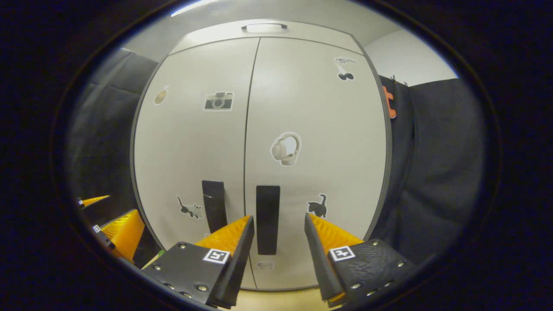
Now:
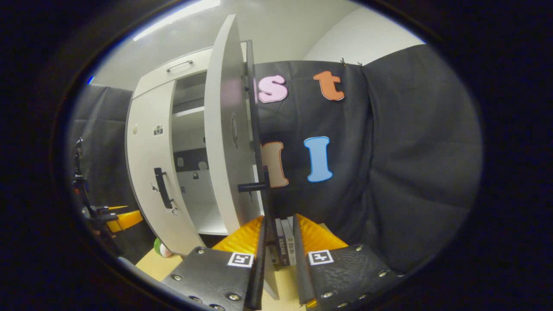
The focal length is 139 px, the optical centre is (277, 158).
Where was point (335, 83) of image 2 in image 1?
[389, 99]
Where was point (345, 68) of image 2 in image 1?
[396, 86]
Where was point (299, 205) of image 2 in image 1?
hidden
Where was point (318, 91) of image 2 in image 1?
hidden
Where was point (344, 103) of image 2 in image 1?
[394, 121]
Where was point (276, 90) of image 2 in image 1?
hidden
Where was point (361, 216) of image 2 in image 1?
[383, 234]
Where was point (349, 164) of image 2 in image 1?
[390, 183]
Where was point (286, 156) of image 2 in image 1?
hidden
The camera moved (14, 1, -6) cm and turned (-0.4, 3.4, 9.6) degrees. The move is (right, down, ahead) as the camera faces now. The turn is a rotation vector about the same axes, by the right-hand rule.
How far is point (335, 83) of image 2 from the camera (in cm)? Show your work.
Same point in image 1: (389, 99)
Lens distortion: too large to triangulate
Estimated depth ≈ 47.2 cm
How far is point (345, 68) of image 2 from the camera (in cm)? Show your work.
Same point in image 1: (396, 86)
Lens distortion: too large to triangulate
Estimated depth ≈ 47.3 cm
